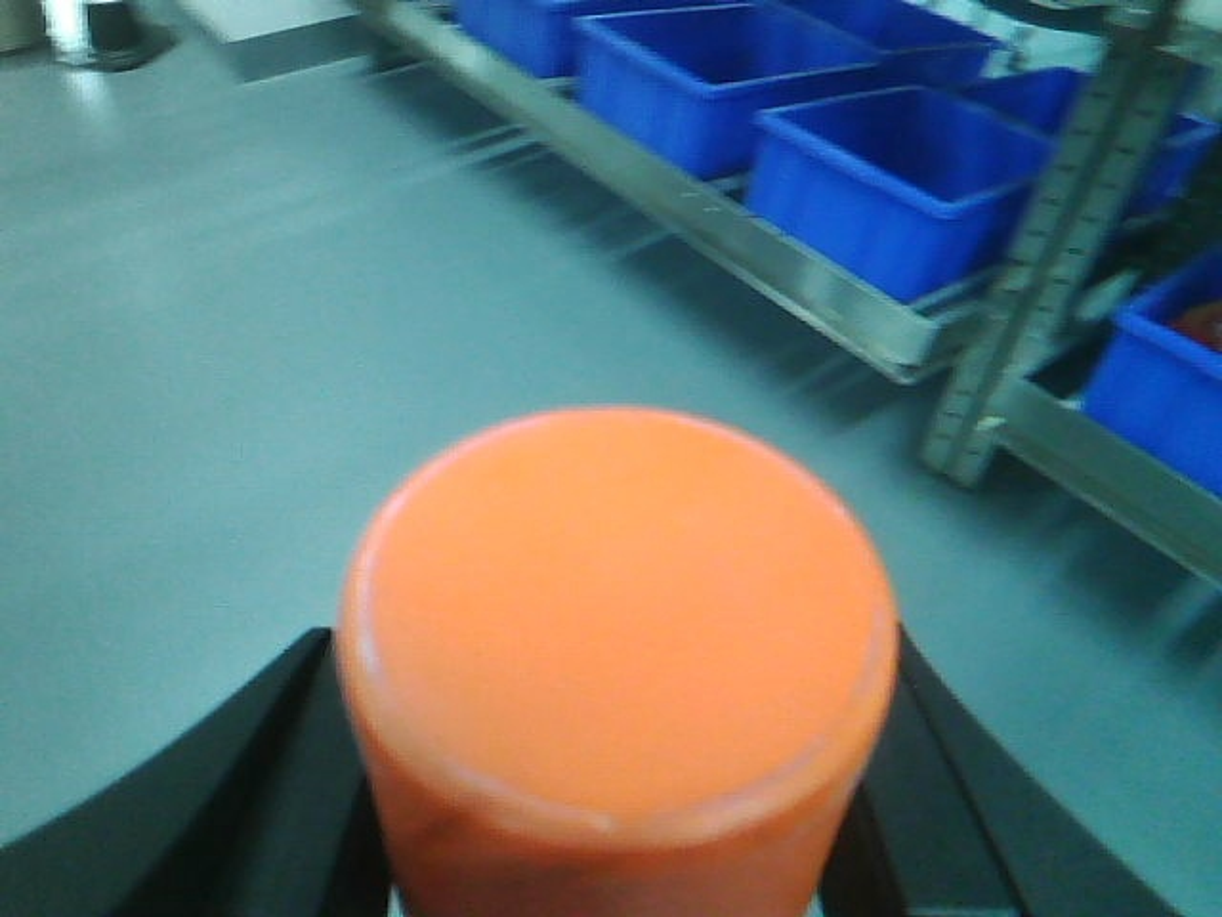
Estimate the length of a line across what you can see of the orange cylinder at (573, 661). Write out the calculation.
Real size ≈ 5.1 cm
Opposite edges: (337, 661), (896, 661)
Size in the image = 896 − 337 = 559 px
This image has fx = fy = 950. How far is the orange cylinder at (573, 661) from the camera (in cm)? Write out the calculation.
Distance from the camera = focal length × real size ÷ size in the image = 950 × 5.1 ÷ 559 = 8.7 cm
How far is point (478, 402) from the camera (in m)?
1.678
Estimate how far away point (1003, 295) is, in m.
1.353
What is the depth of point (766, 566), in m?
0.093
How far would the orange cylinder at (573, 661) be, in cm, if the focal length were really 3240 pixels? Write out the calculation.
Distance from the camera = focal length × real size ÷ size in the image = 3240 × 5.1 ÷ 559 = 29.6 cm
